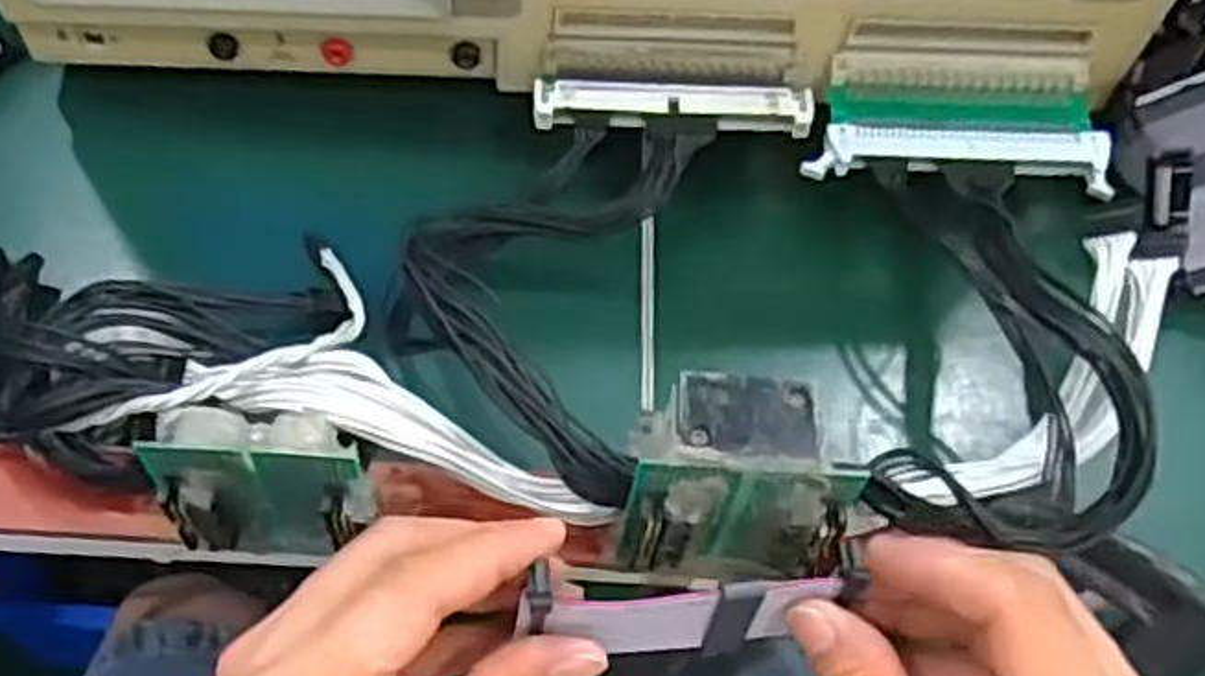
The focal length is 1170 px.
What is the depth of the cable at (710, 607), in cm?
33.0
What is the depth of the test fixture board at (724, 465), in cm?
35.4
